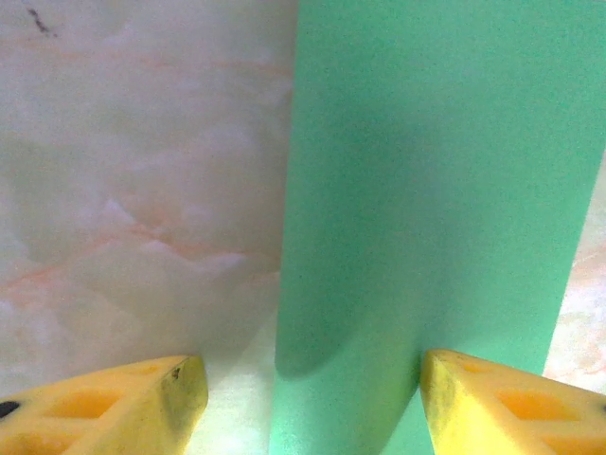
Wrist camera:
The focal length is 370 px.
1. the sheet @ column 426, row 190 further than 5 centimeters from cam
Yes
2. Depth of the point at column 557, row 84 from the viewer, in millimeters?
Somewhere near 88 millimeters.
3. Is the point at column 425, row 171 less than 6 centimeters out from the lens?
No
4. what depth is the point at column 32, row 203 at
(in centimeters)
The depth is 7.4 centimeters.
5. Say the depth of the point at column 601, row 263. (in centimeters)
11.1 centimeters.
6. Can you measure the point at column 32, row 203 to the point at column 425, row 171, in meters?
About 0.084 meters, straight-line.
